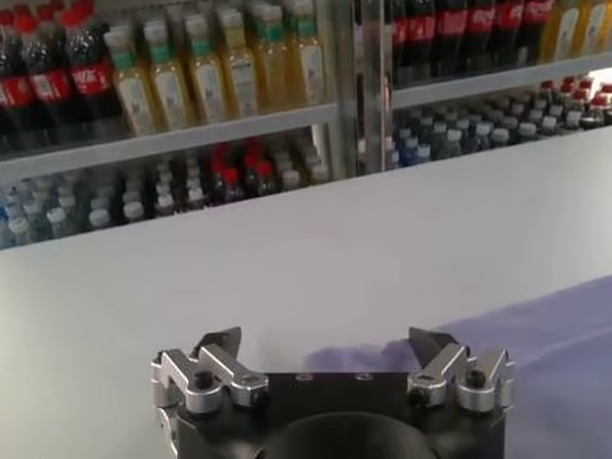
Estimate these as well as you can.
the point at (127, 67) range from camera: 30.3in
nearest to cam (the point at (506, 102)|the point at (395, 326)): the point at (395, 326)
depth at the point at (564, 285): 10.0in
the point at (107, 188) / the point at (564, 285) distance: 38.2in
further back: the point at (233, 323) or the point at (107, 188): the point at (107, 188)
